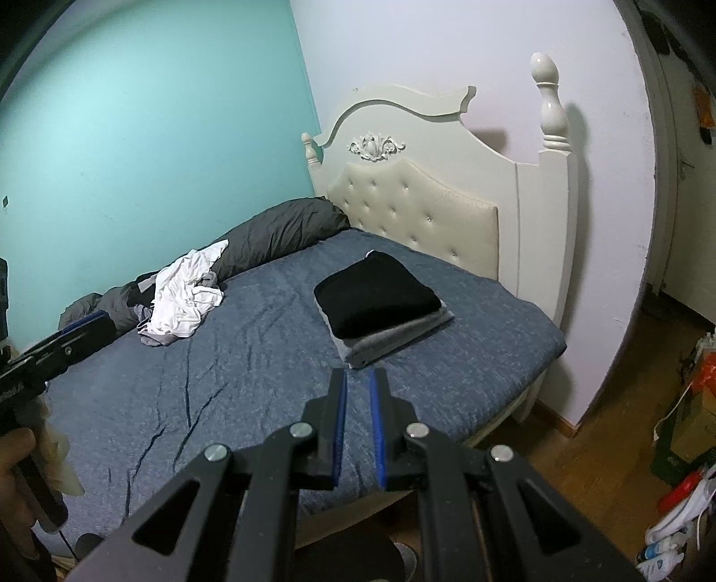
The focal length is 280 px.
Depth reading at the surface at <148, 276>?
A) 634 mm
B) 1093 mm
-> B) 1093 mm
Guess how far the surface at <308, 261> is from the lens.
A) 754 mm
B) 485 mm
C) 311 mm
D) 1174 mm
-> D) 1174 mm
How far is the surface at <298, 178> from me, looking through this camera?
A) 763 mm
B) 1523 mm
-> B) 1523 mm
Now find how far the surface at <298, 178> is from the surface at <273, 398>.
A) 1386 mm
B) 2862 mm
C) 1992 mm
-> A) 1386 mm
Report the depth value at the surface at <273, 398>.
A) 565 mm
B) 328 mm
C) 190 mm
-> A) 565 mm
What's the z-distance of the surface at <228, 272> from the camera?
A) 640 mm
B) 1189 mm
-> B) 1189 mm
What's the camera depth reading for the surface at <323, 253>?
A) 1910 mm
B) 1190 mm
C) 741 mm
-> B) 1190 mm
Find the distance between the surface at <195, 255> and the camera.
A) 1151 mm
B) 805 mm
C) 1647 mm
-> A) 1151 mm
